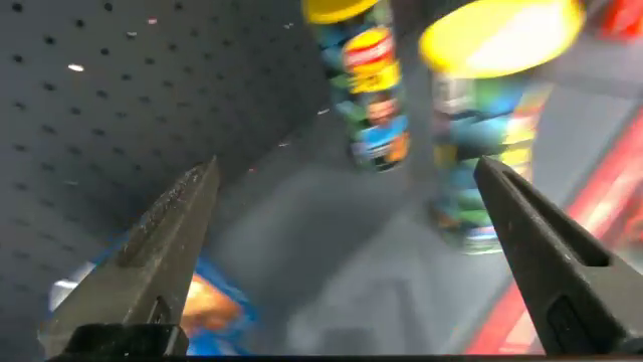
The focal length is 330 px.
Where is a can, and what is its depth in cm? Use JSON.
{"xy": [352, 23], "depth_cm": 27.3}
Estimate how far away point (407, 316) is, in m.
0.29
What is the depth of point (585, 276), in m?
0.07
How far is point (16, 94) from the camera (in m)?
0.25
